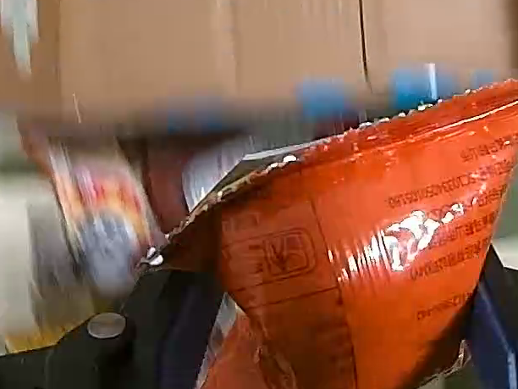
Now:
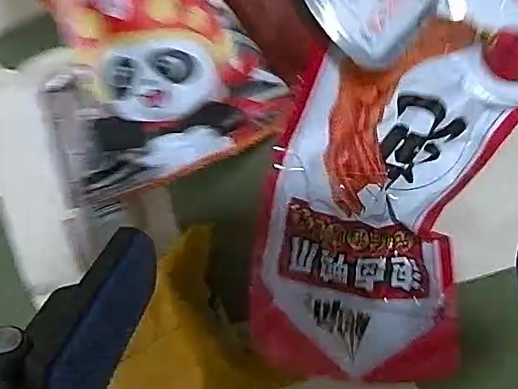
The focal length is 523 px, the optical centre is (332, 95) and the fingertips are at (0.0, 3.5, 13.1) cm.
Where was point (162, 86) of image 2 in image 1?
[106, 237]
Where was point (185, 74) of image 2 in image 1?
[119, 233]
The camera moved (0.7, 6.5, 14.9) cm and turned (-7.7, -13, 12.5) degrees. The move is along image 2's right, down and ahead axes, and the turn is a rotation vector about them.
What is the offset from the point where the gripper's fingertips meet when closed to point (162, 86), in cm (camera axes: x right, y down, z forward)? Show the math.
In image 1: (106, 237)
Lens distortion: too large to triangulate
Depth by eye ≈ 19.7 cm
Right of the camera ≈ -6.6 cm
Down from the camera ≈ -0.4 cm
Offset = (right, down, depth) - fingertips = (-6.6, -0.4, 19.7) - (0.0, 3.5, 13.1) = (-6.6, -3.9, 6.6) cm
Would closing now pinch that exact spot? no
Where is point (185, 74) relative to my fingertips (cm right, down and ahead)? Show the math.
In image 1: (119, 233)
Lens distortion: too large to triangulate
Depth by eye ≈ 19.7 cm
Right of the camera ≈ -5.7 cm
Down from the camera ≈ -0.8 cm
Offset = (right, down, depth) - fingertips = (-5.7, -0.8, 19.7) - (0.0, 3.5, 13.1) = (-5.7, -4.3, 6.6) cm
Would closing now pinch that exact spot? no
